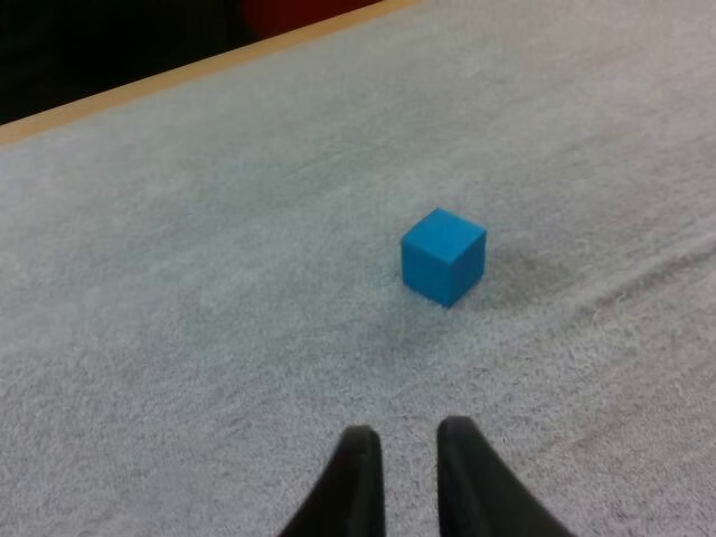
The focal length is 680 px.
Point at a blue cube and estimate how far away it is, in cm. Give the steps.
Position in the image: (443, 248)
Endpoints: (404, 236), (482, 276)
Span in the image = √((482 - 404)² + (276 - 236)²) = 88 px
Real span ≈ 5.3 cm
Distance = focal length · real span / span in the image = 680 · 5.3 / 88 = 41.0 cm
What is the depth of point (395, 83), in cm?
56.4
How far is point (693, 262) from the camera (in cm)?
39.6
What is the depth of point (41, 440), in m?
0.35
